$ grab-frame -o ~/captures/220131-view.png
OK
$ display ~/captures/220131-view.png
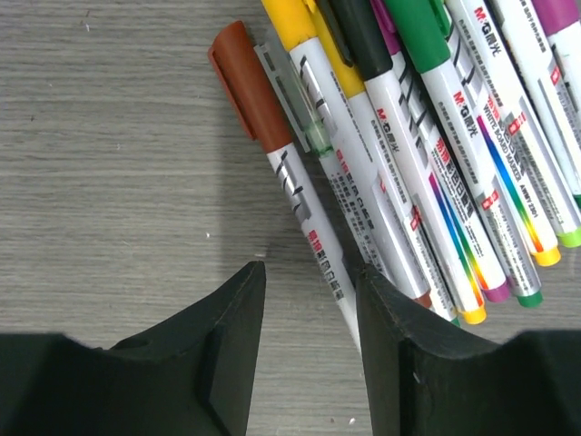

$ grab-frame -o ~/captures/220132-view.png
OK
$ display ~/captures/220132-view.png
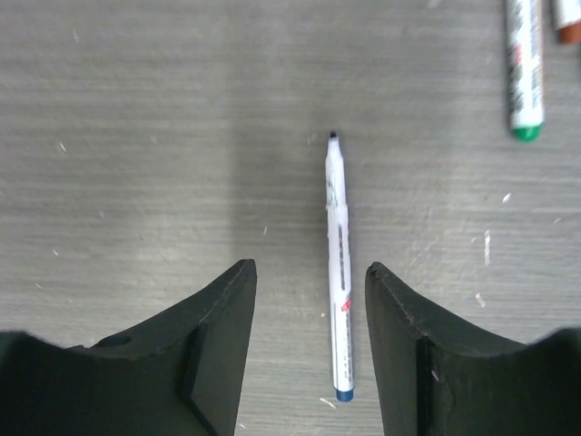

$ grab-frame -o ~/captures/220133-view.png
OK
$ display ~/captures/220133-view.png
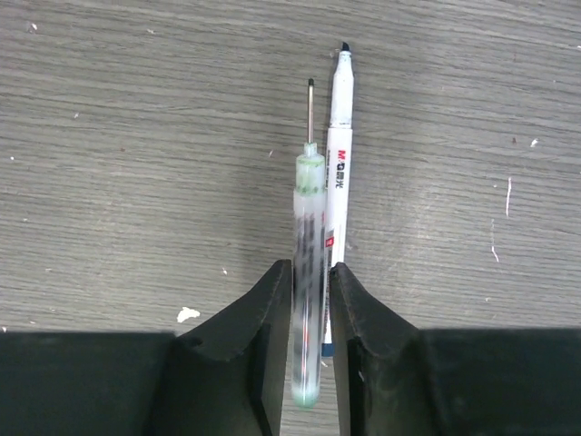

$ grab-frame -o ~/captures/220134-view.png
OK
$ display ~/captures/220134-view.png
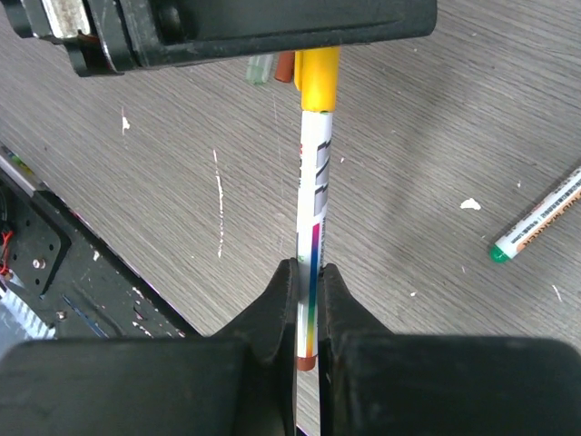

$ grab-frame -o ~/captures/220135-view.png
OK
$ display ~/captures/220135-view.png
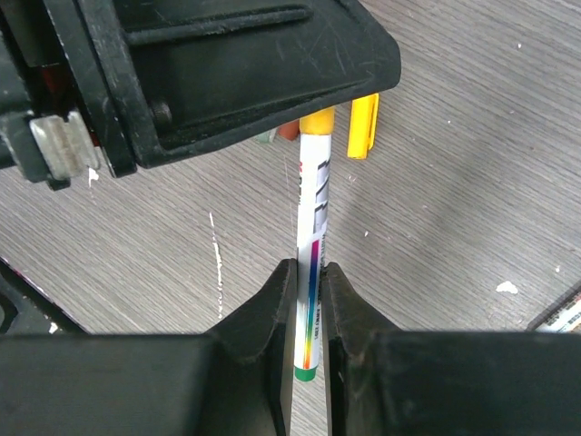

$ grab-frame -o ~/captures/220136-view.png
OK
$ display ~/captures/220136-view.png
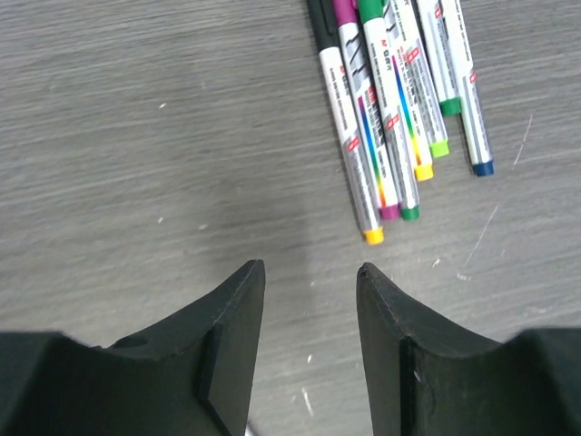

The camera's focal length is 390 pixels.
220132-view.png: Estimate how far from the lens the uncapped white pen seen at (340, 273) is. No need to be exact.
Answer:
0.18 meters
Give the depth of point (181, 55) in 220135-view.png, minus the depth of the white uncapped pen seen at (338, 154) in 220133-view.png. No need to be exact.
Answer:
-0.07 meters
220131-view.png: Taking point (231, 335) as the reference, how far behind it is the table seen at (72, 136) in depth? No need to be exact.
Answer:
0.06 meters
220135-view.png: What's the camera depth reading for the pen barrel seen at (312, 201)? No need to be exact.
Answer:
0.13 meters
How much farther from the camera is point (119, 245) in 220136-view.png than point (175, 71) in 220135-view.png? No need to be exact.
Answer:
0.12 meters
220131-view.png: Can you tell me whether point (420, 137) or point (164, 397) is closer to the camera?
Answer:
point (164, 397)
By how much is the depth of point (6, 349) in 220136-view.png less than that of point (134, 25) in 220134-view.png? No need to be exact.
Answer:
0.04 meters
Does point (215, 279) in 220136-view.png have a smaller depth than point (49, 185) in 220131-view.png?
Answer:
no
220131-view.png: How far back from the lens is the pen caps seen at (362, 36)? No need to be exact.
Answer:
0.11 meters
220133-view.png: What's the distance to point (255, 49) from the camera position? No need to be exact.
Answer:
0.16 meters
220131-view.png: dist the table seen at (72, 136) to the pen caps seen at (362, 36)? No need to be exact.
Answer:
0.11 meters
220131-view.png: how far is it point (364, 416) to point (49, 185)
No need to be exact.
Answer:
0.16 meters
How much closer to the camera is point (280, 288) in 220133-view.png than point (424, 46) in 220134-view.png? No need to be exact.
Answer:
0.11 meters
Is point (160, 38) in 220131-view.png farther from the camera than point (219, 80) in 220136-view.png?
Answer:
no
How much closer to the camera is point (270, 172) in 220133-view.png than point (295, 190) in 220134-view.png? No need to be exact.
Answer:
0.10 meters
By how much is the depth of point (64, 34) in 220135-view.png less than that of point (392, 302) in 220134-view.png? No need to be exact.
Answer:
0.17 meters
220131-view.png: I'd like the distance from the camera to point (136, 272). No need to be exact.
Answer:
0.16 meters
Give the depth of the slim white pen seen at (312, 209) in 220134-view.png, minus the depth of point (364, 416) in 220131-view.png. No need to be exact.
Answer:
-0.04 meters
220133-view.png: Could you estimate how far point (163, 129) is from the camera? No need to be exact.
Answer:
0.16 meters
